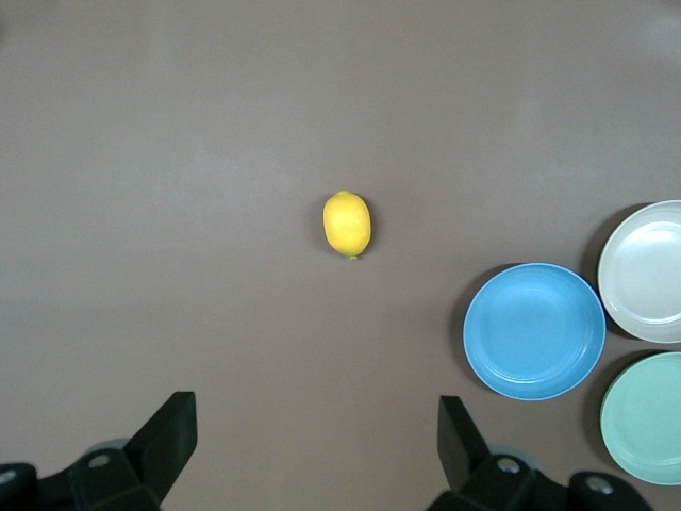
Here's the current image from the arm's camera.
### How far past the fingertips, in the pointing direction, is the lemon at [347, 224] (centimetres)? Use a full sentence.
Only counting the approach direction, the lemon at [347, 224] is forward of the fingertip plane by 38.5 cm.

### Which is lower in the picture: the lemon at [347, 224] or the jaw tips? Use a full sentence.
The jaw tips are lower in the picture.

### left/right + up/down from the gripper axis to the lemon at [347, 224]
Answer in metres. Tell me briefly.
Move 0.014 m to the right and 0.076 m up.

